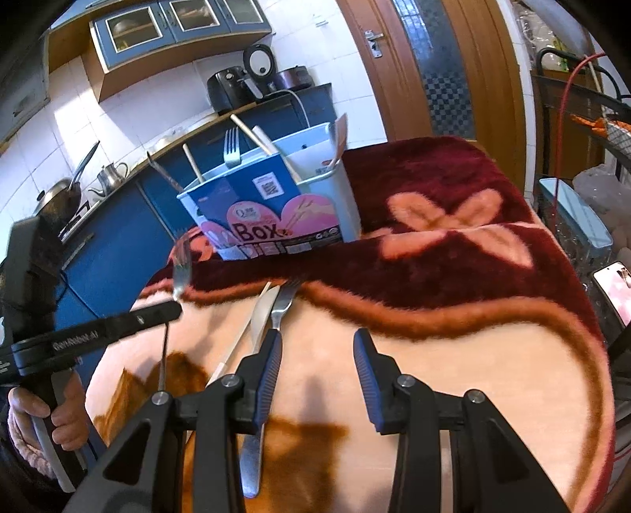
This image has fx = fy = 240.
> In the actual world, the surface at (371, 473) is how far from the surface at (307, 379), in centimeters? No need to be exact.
around 8 cm
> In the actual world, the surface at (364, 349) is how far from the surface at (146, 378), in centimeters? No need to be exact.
around 24 cm
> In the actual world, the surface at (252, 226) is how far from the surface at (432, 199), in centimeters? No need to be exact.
around 20 cm
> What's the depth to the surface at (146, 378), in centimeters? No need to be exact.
around 20 cm
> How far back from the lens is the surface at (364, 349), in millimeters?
around 101 mm
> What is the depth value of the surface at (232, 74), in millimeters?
around 858 mm
